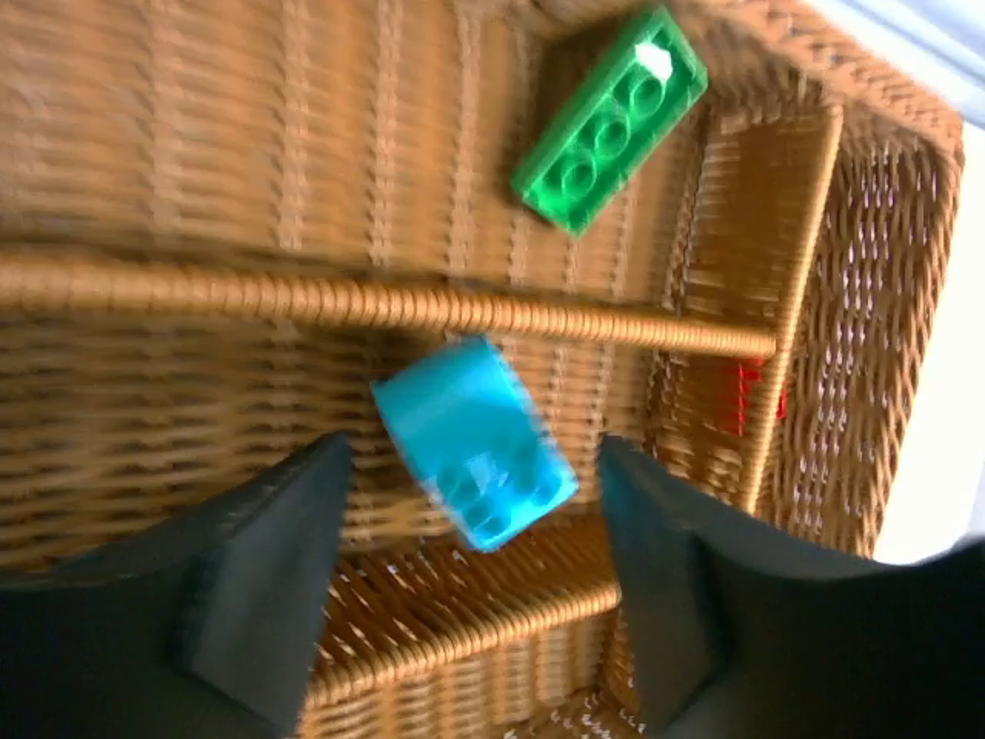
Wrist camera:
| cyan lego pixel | [473, 445] |
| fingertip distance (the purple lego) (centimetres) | Purple lego not visible. |
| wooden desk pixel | Can't see any wooden desk. |
